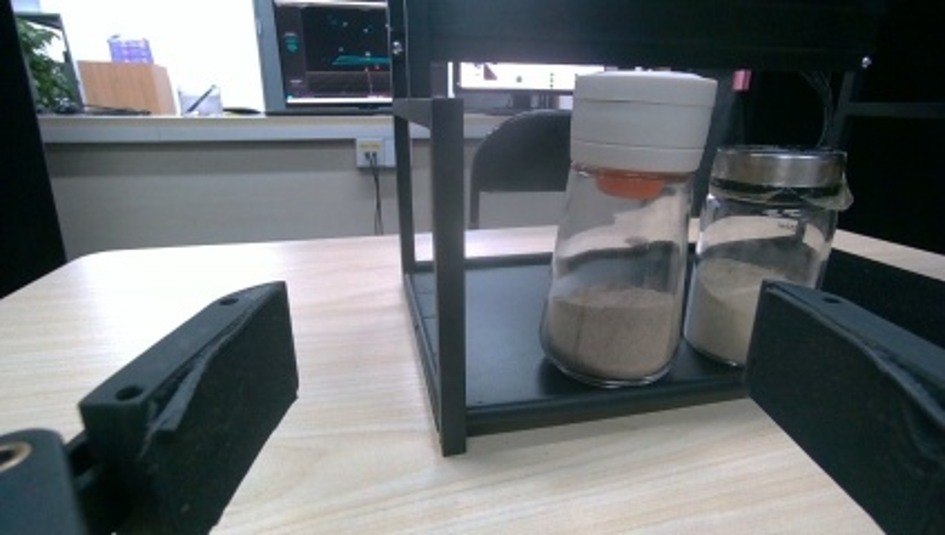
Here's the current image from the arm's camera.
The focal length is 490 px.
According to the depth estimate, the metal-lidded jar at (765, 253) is 0.258 m from the camera.
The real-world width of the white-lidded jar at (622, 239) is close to 0.060 m.
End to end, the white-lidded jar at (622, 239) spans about 0.146 m.
